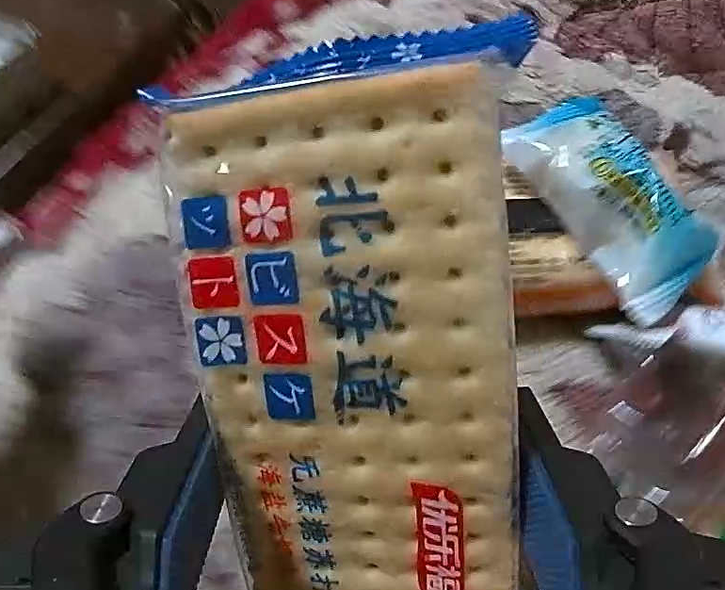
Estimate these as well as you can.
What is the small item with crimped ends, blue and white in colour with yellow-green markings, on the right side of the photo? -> It is a small, individually wrapped packet.
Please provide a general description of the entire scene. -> Two dark gripper jaws hold a transparent packet bearing red and blue lettering above a soft, fluffy surface in mottled pale and purplish tones. To the right lie a small blue and white wrapped item and some clear plastic, while a red band crosses the upper left of the background. The surroundings are somewhat blurred.
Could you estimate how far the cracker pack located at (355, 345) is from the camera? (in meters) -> ~0.094m
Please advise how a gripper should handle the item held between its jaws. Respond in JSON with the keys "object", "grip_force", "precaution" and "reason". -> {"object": "wrapped crackers", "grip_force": "gentle", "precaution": "Hold it by its sides and avoid squeezing or bending it.", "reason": "The contents are brittle and the clear wrapper offers little protection."}
